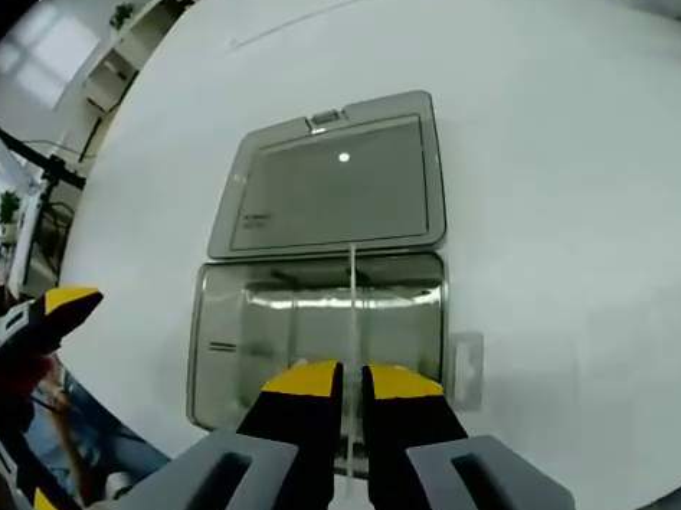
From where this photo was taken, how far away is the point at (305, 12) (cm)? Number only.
34.3
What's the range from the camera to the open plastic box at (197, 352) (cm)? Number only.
18.5
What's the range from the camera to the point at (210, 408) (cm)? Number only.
18.2
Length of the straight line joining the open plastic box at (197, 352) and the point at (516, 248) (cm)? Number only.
21.5
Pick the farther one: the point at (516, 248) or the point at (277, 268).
point at (277, 268)
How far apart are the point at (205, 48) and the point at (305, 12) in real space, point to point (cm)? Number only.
25.3
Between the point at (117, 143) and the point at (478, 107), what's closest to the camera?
point at (478, 107)
